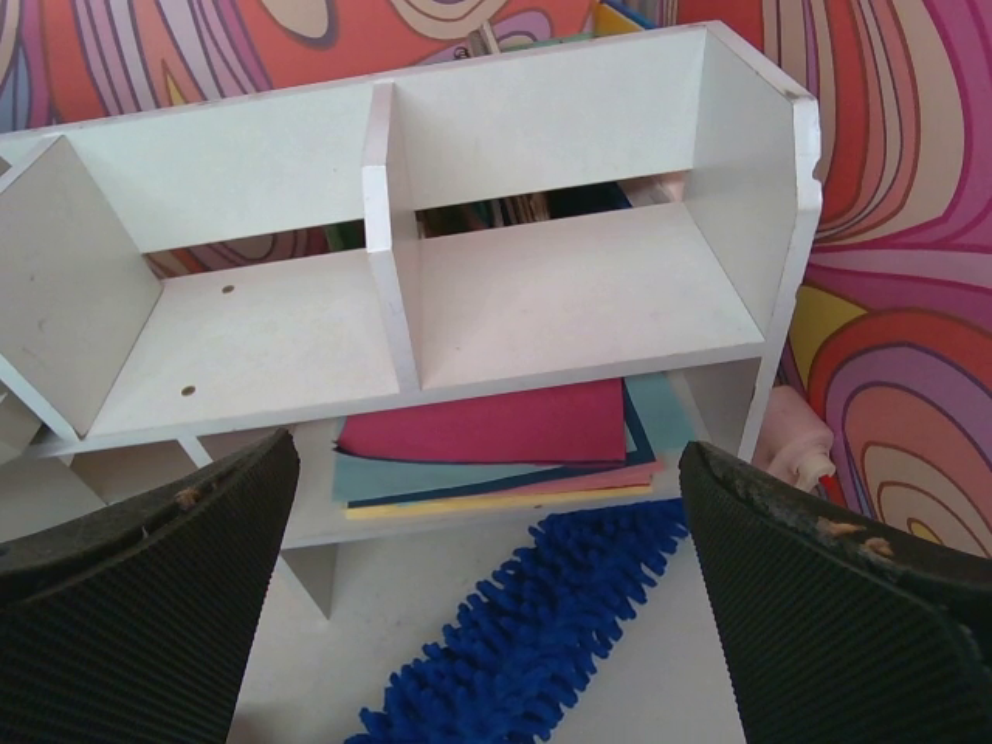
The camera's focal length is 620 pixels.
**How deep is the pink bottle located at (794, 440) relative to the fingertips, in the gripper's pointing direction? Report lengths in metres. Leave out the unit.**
0.200

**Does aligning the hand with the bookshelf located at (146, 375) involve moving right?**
no

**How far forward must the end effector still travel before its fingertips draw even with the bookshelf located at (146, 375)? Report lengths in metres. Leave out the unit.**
0.147

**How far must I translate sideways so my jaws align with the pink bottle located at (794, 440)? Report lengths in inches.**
right 9.6

